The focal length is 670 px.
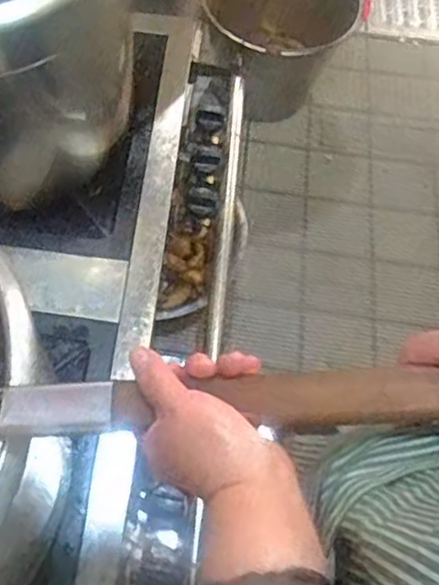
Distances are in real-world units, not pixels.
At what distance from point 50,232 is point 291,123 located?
2.768 ft

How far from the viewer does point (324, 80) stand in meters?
1.74

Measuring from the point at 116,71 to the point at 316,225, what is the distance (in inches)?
27.76

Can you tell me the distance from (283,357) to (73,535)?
2.107ft

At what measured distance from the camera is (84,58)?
101.4 cm

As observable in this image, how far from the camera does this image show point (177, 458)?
0.44m

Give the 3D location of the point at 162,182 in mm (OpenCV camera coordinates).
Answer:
(-100, -193, 1158)

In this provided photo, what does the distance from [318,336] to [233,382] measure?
1058mm

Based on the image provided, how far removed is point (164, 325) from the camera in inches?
54.75

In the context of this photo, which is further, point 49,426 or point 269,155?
point 269,155

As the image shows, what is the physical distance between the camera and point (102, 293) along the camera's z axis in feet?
3.45

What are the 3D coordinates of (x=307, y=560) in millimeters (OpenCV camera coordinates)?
(44, 136, 388)

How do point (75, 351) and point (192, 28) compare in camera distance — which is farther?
point (192, 28)

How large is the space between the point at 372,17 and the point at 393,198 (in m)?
0.56

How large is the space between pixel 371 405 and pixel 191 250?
3.363 feet

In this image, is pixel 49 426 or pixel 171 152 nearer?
pixel 49 426

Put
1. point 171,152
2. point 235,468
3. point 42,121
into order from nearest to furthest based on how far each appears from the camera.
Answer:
point 235,468, point 42,121, point 171,152

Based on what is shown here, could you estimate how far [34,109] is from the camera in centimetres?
100.8

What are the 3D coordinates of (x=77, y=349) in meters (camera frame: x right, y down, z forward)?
(-0.216, 0.084, 1.025)

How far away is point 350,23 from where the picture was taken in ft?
5.54

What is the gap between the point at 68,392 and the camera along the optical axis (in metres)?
0.51

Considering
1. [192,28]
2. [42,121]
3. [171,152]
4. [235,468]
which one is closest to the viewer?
[235,468]

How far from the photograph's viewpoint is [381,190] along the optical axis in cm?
166.4
